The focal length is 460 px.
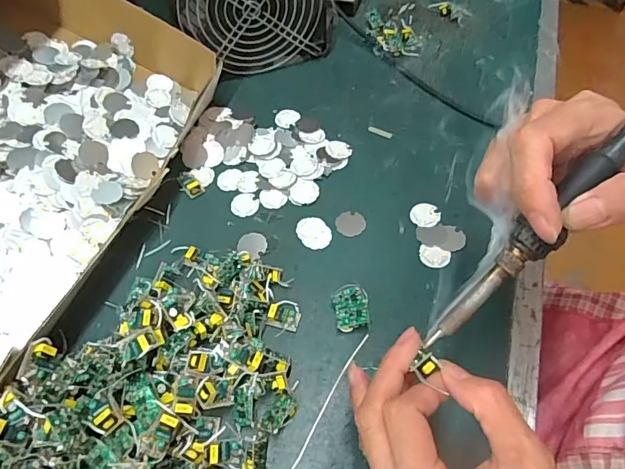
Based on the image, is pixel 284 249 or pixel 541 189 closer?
pixel 541 189

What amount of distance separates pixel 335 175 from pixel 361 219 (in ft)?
0.18

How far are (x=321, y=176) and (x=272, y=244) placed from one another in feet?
0.27

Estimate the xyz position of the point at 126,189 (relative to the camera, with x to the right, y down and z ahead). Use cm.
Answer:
(-15.7, -3.8, 39.1)

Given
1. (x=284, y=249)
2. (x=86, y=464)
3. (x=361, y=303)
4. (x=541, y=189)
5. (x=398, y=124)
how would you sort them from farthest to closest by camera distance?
(x=398, y=124)
(x=284, y=249)
(x=361, y=303)
(x=86, y=464)
(x=541, y=189)

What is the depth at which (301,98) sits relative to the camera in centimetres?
47.8

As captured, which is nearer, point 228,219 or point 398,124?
point 228,219

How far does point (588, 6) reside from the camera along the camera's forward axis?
179.0cm

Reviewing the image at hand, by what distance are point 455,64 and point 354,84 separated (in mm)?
112

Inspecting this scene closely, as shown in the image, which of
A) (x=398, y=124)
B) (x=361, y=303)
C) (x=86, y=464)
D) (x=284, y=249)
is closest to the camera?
(x=86, y=464)

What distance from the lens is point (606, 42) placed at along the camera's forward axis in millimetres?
1810

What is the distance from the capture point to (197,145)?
0.44 m

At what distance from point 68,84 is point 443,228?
36.6 cm

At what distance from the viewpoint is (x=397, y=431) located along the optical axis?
0.688 ft

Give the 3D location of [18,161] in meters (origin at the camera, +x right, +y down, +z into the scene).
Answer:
(-0.244, -0.060, 0.384)

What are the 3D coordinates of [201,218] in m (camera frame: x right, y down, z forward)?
(-0.097, -0.013, 0.400)

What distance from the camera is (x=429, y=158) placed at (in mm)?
430

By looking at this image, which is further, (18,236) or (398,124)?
(398,124)

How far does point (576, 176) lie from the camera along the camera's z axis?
0.722ft

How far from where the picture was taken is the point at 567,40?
5.986ft

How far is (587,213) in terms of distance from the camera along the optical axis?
208 millimetres

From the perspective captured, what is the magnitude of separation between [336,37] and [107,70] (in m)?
0.24

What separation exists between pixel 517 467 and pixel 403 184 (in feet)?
0.84
